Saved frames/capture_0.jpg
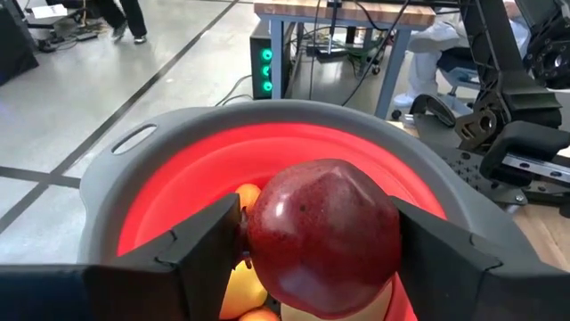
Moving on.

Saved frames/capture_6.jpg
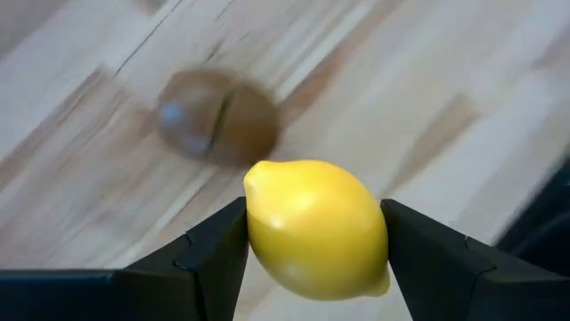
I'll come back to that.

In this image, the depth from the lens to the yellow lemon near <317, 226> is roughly 8.2 centimeters.
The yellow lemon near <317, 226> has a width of 4.3 centimeters.
